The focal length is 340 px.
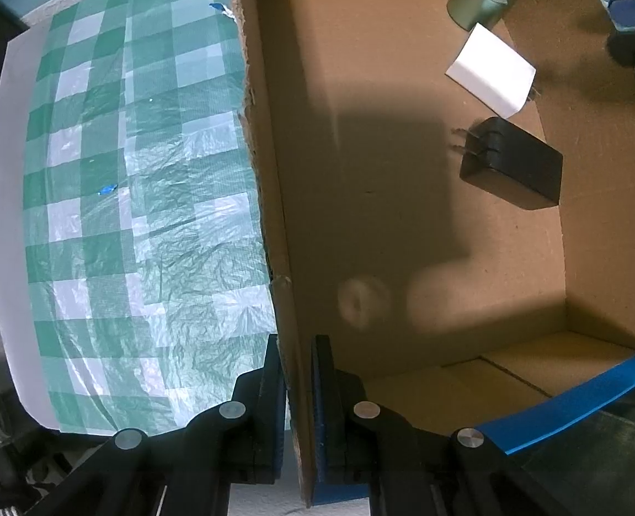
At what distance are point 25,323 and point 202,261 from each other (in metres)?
0.17

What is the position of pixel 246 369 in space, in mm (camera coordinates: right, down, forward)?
(-45, 72, 206)

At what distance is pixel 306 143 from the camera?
0.668 ft

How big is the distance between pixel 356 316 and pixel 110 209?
0.18m

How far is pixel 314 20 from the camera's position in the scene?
0.20 m

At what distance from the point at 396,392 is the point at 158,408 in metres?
0.16

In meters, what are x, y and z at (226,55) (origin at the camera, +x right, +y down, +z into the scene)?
(-0.062, -0.143, 0.202)

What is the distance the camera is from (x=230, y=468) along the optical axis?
66mm

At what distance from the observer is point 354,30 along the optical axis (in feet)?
0.67

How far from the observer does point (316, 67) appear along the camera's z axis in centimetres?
20.3

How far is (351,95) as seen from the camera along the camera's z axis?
0.674 feet

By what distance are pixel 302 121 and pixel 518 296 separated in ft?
0.64

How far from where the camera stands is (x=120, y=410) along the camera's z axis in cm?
19.9

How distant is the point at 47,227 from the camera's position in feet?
0.64

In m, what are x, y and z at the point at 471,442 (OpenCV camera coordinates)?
(0.038, 0.044, 0.067)

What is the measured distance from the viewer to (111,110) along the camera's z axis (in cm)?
19.7

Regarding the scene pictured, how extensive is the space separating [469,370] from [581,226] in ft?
0.45

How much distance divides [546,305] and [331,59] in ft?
0.79
